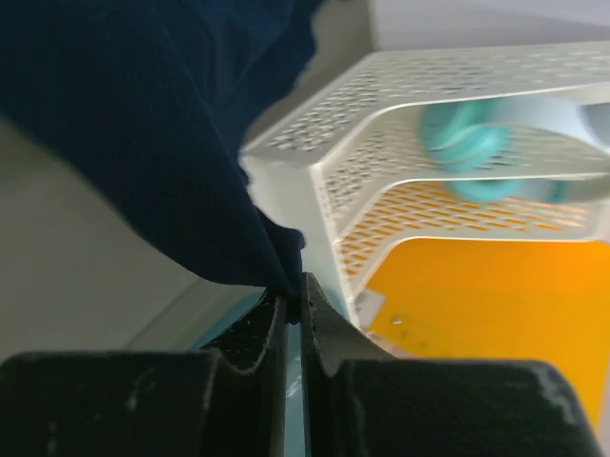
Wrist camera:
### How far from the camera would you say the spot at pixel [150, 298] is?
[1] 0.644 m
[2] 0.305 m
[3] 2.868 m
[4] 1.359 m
2

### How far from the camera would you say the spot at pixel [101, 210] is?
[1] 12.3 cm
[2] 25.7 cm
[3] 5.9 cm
2

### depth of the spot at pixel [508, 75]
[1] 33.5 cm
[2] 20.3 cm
1

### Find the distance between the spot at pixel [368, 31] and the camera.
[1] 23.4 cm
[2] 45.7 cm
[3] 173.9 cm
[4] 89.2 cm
2

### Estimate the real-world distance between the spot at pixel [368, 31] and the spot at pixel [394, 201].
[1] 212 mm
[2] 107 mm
1

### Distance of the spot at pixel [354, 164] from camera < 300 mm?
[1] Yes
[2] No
2

